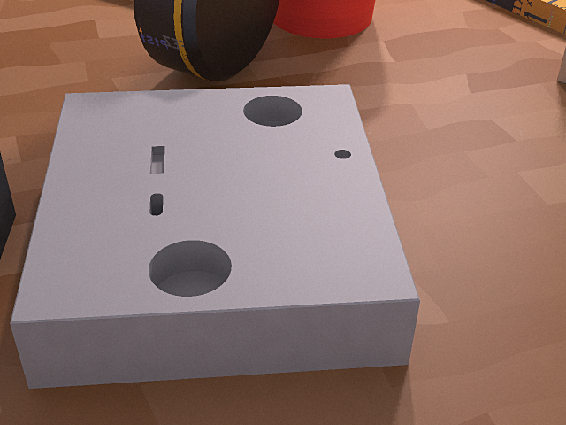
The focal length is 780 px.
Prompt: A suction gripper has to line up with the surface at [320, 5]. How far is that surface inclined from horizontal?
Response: ~86 deg

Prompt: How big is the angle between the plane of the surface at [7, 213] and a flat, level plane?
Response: ~90 deg

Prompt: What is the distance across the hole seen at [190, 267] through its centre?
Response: ~1.0 inches

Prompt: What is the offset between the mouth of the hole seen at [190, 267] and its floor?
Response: ~0.5 inches

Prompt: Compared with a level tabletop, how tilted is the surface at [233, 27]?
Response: ~90 deg

